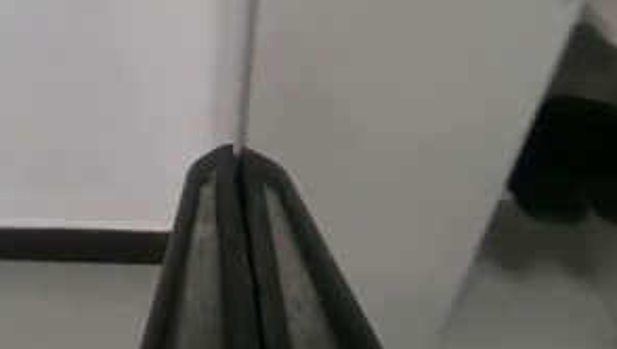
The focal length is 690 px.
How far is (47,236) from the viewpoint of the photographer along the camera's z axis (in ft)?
3.345

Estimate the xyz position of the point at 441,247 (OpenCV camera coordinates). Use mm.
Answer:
(132, 75, 736)

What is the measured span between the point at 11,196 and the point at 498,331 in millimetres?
701

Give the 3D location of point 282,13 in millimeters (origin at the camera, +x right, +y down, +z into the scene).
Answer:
(-21, -120, 528)

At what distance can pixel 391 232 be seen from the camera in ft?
2.328

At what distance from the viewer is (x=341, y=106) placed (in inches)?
23.45

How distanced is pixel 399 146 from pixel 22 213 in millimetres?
634

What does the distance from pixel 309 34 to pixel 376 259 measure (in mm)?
280

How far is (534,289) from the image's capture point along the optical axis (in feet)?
3.205

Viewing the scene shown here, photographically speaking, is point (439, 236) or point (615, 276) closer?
point (439, 236)

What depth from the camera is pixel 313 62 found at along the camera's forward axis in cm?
56.2

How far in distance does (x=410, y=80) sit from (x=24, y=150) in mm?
588

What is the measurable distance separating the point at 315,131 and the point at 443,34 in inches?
5.01

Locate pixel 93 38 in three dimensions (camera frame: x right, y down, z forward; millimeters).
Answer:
(-268, -170, 835)

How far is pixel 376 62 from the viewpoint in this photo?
57.3 cm

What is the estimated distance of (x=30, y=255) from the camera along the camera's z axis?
3.407 feet

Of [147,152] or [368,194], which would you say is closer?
[368,194]

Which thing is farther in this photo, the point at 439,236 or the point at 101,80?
the point at 101,80

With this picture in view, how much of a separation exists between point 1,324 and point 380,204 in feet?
2.045

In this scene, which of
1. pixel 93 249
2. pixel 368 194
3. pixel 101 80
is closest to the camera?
pixel 368 194

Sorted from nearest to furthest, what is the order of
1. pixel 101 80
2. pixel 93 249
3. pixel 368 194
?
pixel 368 194
pixel 101 80
pixel 93 249

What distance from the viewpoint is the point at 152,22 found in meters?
0.832

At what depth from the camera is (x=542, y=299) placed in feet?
3.174
